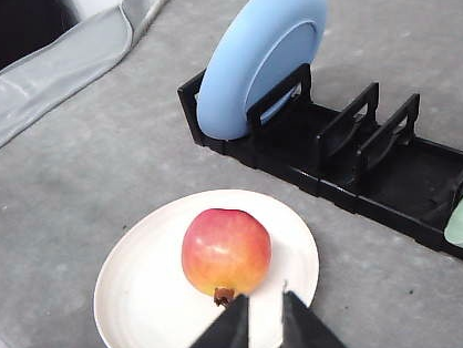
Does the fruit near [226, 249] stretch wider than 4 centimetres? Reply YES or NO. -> YES
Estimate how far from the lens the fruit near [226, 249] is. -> 16.1 inches
